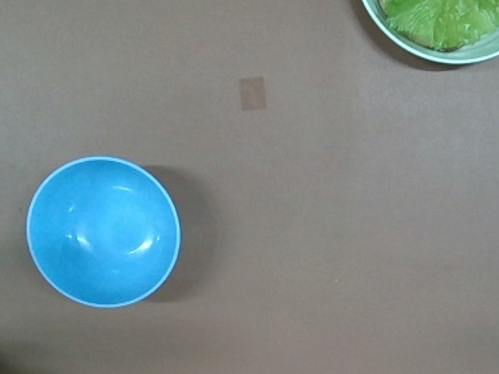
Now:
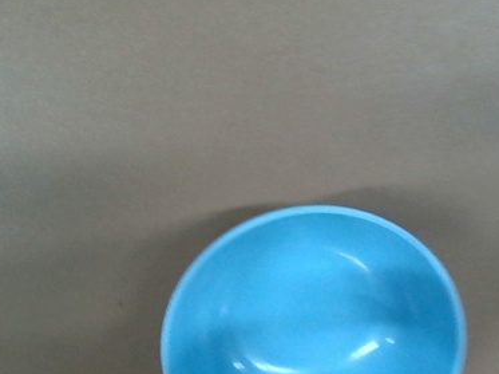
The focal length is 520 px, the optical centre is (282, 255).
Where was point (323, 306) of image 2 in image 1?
[127, 224]
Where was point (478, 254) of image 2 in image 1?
[218, 211]
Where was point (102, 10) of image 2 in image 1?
[35, 57]
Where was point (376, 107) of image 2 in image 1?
[166, 124]
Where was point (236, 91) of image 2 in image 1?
[95, 106]
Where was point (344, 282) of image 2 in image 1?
[139, 212]
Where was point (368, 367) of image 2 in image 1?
[145, 261]
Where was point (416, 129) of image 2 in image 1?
[186, 138]
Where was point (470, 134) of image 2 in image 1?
[214, 145]
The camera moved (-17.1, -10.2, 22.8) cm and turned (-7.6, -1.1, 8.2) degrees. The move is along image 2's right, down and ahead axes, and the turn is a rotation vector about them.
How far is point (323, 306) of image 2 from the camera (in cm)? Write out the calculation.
Same point in image 1: (127, 224)
Lens distortion: small
Corrected for the turn = (127, 224) rotated by (7.6, 1.1, -8.2) degrees = (128, 177)
Shift in x = 128 − 323 = -195 px
Pixels from centre = 128 − 282 = -154 px
Depth = (focal length × move right − pixels from centre × move ahead) / shift = (520 × (-17.1) − (-154) × 22.8) / (-195) = (-8892 − (-3511.2)) / (-195) = -5380.8 / (-195) = 27.6 cm
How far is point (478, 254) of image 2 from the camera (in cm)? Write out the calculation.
Same point in image 1: (218, 211)
Lens distortion: small
Corrected for the turn = (218, 211) rotated by (7.6, 1.1, -8.2) degrees = (216, 150)
Shift in x = 216 − 478 = -262 px
Pixels from centre = 216 − 282 = -66 px
Depth = (focal length × move right − pixels from centre × move ahead) / shift = (520 × (-17.1) − (-66) × 22.8) / (-262) = (-8892 − (-1504.8)) / (-262) = -7387.2 / (-262) = 28.2 cm
